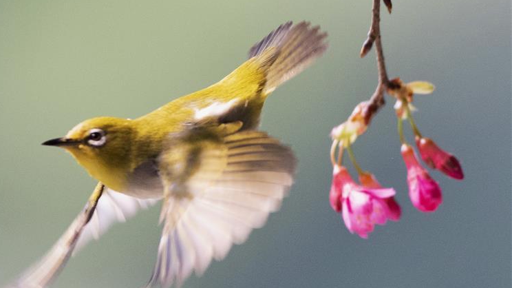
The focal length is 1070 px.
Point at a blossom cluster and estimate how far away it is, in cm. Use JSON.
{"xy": [368, 189], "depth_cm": 36.4}
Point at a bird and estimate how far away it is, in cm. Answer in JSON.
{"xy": [183, 170], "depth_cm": 36.4}
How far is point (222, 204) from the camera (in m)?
0.35
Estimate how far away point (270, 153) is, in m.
0.34
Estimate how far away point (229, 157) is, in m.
0.35
